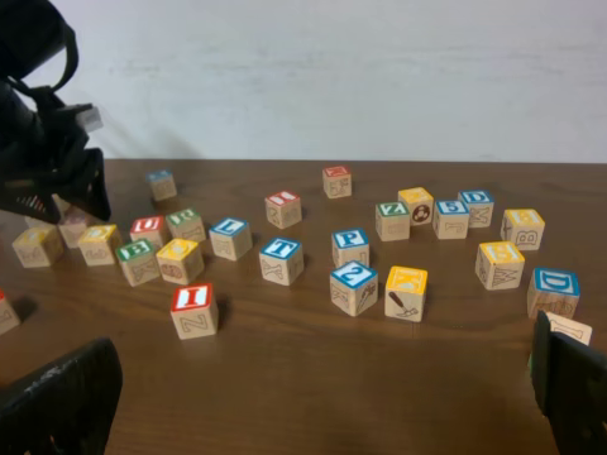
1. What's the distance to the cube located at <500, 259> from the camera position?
351 mm
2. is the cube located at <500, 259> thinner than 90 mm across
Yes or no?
yes
